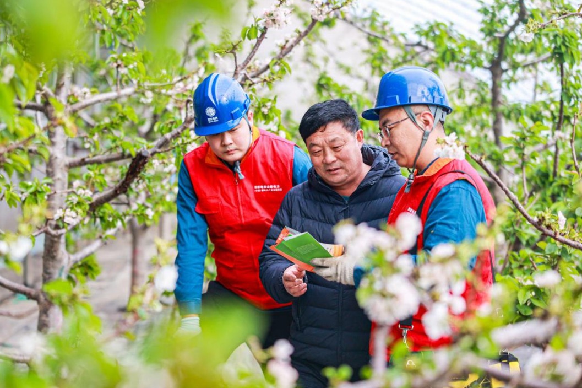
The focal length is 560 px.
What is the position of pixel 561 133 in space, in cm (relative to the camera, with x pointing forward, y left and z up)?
(370, -179, 40)

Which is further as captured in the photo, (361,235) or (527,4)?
(527,4)

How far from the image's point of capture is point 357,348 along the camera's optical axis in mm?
2391

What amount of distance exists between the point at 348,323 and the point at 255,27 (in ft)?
6.09

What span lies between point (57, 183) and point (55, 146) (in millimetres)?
276

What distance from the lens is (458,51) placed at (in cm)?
541

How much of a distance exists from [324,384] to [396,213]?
87 cm

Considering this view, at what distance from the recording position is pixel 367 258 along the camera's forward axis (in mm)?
1135

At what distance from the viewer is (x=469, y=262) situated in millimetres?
1756

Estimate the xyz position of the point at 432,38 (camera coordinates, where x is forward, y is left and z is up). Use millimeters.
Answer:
(5801, -1468, 1608)

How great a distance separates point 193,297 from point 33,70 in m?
2.14

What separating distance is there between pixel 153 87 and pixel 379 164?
7.02 ft

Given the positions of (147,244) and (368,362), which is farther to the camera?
(147,244)

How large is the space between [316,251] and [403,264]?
1099mm

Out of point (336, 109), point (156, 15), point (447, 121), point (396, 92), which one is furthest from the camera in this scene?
point (447, 121)

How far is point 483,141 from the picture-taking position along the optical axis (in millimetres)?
5305

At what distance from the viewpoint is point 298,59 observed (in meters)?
10.1

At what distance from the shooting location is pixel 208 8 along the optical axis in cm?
77

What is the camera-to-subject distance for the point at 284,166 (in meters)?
3.00

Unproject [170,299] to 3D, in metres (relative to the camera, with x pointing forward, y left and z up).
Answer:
(7.34, 1.58, -1.38)

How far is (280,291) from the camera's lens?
8.10 ft

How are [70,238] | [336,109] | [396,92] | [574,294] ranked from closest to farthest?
1. [574,294]
2. [396,92]
3. [336,109]
4. [70,238]

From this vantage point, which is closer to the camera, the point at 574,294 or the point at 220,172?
the point at 574,294
